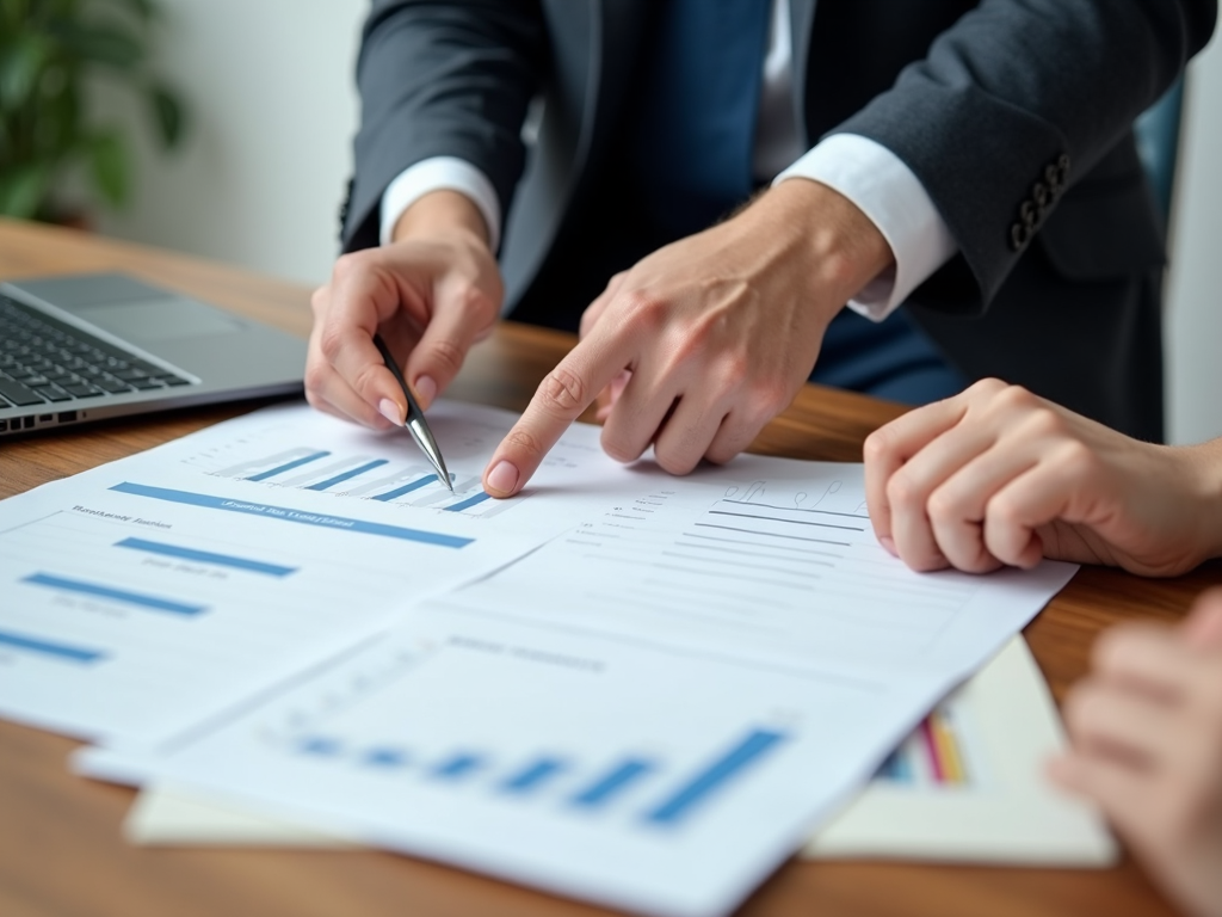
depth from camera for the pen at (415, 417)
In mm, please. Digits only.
893
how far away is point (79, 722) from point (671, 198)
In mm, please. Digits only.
707
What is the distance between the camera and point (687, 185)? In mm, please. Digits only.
1245
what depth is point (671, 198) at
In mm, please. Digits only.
1263
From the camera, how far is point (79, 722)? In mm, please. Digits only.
643
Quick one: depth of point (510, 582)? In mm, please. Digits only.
730
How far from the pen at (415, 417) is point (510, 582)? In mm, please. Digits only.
183
